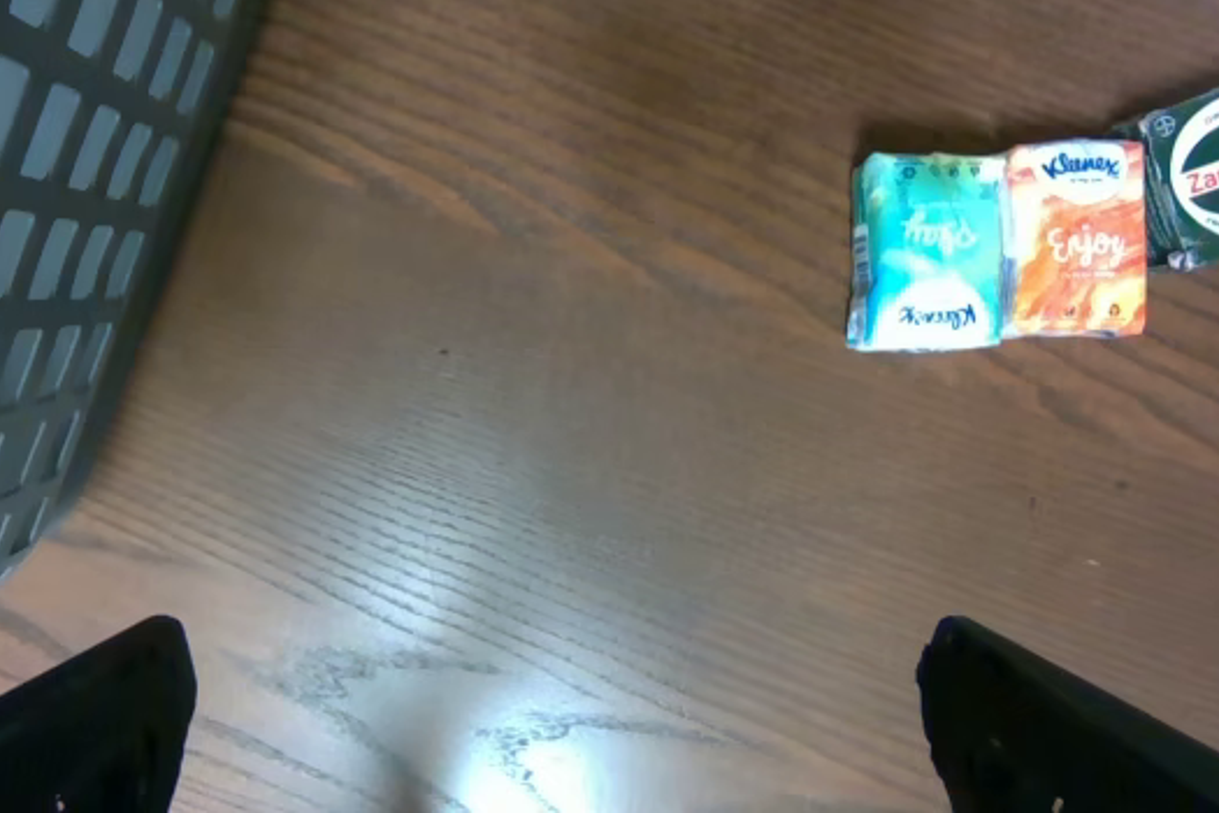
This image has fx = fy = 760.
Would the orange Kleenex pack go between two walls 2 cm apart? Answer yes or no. No
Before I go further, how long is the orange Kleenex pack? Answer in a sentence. The length of the orange Kleenex pack is about 7.3 cm.
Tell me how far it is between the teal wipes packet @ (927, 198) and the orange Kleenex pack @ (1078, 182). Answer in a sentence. The straight-line distance between the teal wipes packet @ (927, 198) and the orange Kleenex pack @ (1078, 182) is 5.7 cm.
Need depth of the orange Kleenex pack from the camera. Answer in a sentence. The distance from the camera to the orange Kleenex pack is 28.0 cm.
